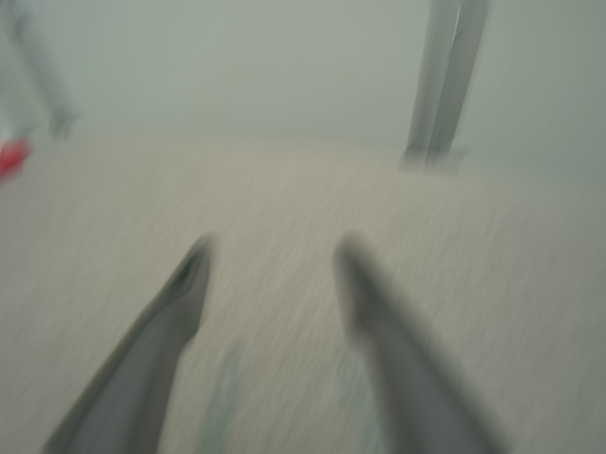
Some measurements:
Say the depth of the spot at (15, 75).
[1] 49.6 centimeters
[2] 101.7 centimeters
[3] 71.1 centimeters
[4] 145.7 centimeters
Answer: [3] 71.1 centimeters
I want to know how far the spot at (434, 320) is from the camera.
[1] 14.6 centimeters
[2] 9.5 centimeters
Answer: [1] 14.6 centimeters
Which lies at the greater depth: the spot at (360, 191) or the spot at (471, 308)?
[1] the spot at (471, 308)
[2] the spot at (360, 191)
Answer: [2] the spot at (360, 191)
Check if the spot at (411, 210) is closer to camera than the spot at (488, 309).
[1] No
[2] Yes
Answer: [1] No
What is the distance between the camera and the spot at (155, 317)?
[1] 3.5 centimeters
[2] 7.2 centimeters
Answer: [2] 7.2 centimeters
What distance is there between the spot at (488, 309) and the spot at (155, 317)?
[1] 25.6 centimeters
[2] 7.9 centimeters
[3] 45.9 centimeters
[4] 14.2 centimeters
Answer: [4] 14.2 centimeters
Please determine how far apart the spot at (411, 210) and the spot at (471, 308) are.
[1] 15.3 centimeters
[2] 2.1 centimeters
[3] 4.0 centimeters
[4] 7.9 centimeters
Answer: [4] 7.9 centimeters
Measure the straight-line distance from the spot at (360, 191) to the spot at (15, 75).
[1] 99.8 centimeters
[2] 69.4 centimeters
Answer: [1] 99.8 centimeters
